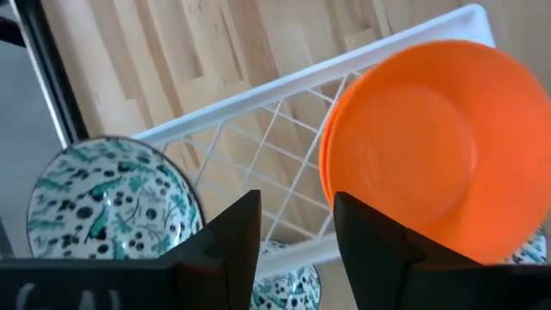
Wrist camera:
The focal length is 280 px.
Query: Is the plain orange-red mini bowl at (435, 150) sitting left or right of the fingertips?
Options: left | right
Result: right
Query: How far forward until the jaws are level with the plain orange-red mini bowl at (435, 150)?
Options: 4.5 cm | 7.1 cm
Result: 7.1 cm
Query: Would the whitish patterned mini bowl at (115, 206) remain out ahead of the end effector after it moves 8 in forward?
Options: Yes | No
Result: No
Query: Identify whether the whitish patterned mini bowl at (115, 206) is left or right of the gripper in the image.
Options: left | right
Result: left
